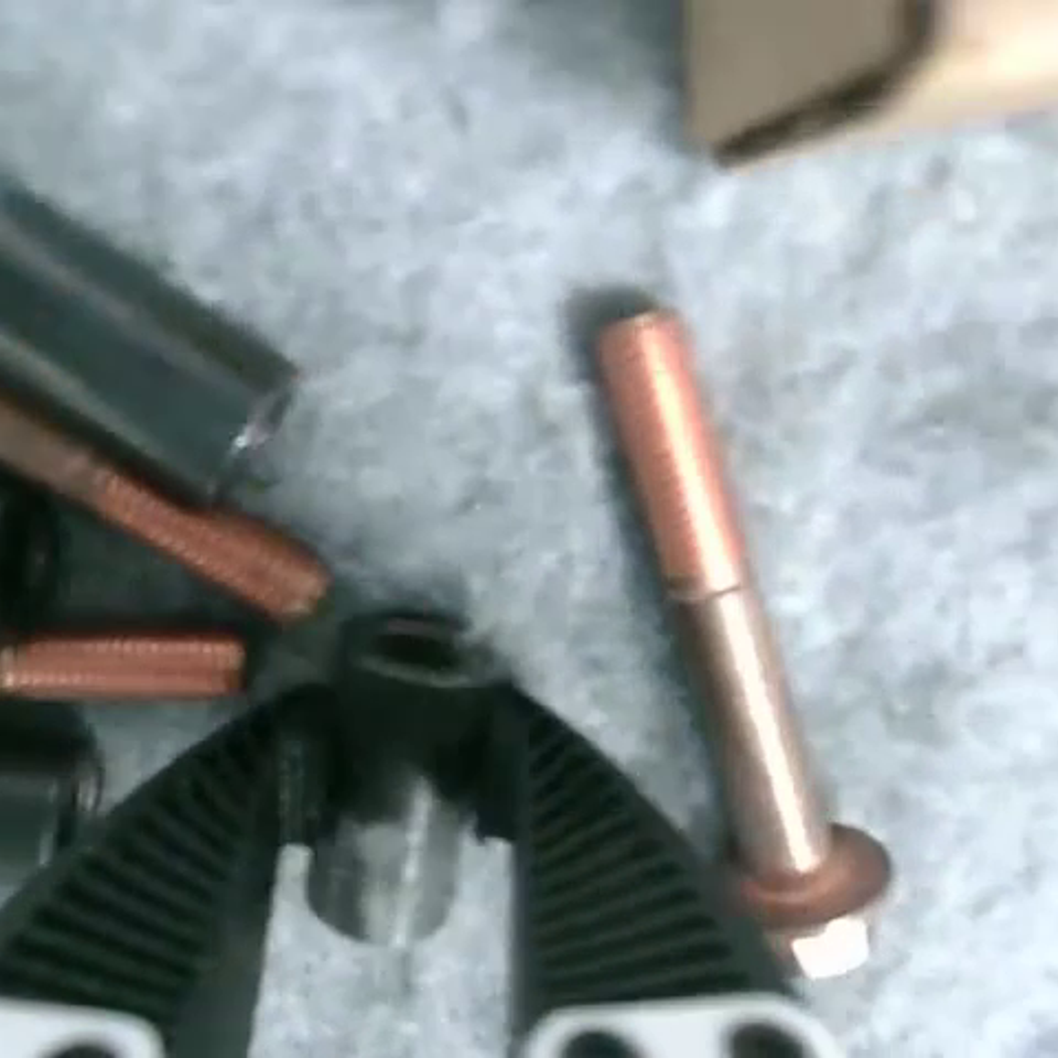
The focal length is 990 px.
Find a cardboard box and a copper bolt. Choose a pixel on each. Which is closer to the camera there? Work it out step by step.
Cardboard box: pixel (787, 76), depth ≈ 7.4 cm
Copper bolt: pixel (812, 876), depth ≈ 10.8 cm
Depths: 7.4 < 10.8
Closer: cardboard box
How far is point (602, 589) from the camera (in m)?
0.11
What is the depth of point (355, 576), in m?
0.11
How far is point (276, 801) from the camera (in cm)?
10.4
